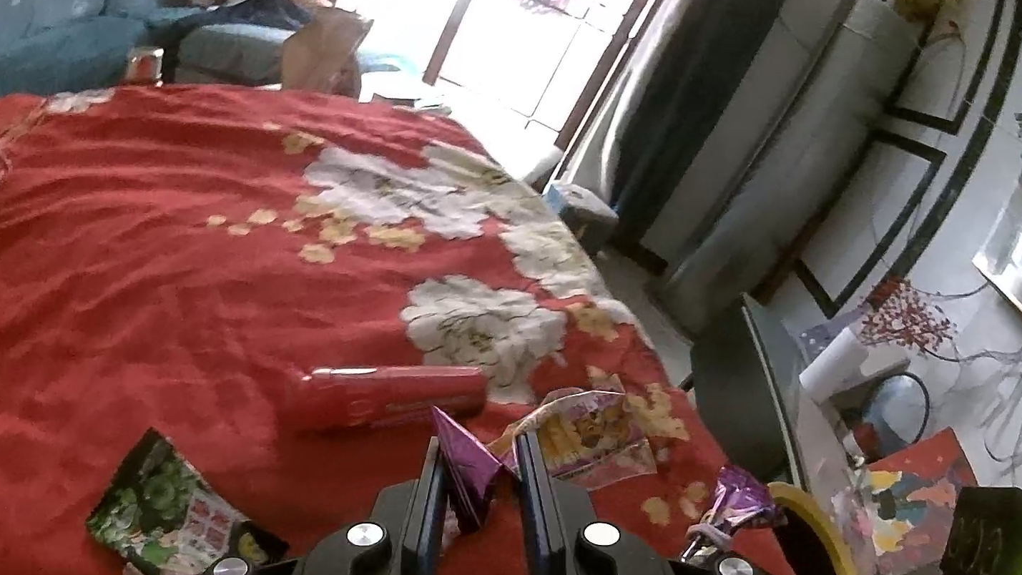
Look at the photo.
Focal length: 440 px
Prompt: Panning which way, right or left, would bring the green packet at (178,515) through the centre of the view before it exits?
Response: Left

Prompt: To drag a cursor across this photo from the green packet at (178,515) to the red packet at (392,397), which way would you move the mouse, right or left?
Response: Right

